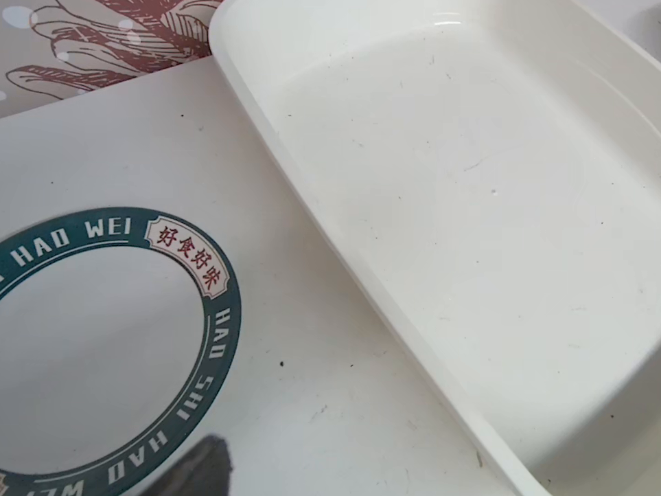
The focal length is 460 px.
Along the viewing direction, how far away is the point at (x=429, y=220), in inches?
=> About 15 inches.
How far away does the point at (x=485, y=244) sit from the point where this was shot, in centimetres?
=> About 37 centimetres.
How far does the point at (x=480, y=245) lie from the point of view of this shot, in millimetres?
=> About 366 millimetres.
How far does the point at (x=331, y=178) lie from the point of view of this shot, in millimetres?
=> About 402 millimetres.
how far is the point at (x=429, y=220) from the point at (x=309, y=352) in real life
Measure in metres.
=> About 0.13 metres.
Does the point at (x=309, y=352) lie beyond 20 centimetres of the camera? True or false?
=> True.
